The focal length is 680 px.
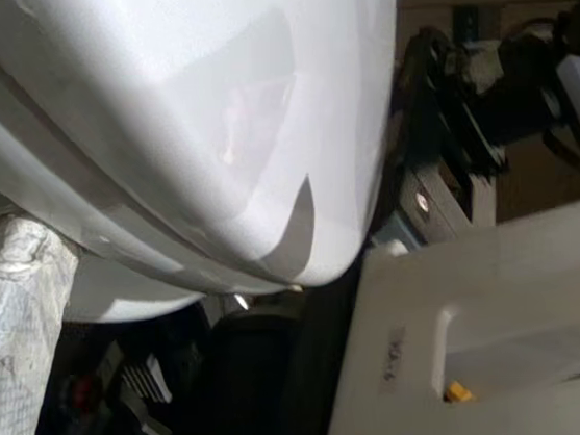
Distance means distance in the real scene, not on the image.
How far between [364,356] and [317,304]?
0.194 ft

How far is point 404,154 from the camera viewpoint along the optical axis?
1.544 ft

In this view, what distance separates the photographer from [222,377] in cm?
42.7

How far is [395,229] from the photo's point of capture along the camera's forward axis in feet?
1.421

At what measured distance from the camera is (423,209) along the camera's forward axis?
1.527ft

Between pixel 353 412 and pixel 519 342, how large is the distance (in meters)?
0.091

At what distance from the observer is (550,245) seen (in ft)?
1.139

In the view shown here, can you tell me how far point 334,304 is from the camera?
39.4 centimetres

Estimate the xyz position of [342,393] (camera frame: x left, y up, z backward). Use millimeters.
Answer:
(-26, -88, -339)

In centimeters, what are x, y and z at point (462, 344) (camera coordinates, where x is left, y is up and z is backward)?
(-8.8, -6.5, -34.9)

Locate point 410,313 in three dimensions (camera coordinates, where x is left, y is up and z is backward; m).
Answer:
(-0.064, -0.051, -0.360)

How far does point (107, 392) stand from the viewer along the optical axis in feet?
1.609

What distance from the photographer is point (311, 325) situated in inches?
15.35

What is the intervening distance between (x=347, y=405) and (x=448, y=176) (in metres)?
0.263

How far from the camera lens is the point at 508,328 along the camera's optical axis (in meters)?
0.342

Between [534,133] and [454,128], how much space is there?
0.219ft
